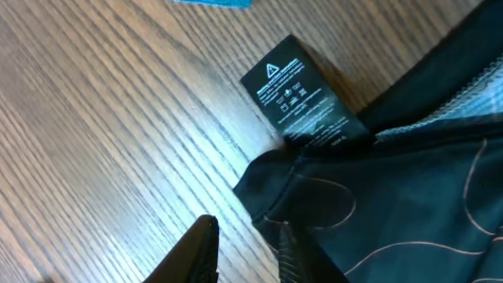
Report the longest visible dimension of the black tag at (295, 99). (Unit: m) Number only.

0.046

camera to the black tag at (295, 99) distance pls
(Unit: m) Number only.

0.140

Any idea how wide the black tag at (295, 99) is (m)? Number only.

0.028

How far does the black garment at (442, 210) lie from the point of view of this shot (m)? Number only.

0.126

